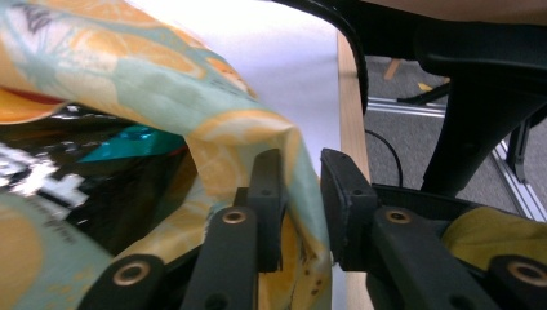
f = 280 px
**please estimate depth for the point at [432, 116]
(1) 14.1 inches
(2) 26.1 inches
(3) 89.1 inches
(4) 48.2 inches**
4

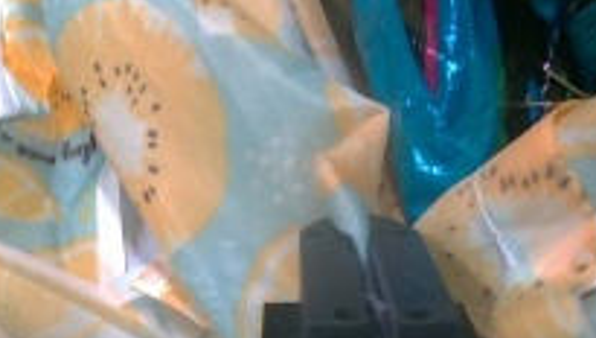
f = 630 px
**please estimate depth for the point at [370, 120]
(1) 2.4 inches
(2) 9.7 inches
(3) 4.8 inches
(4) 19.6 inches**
3

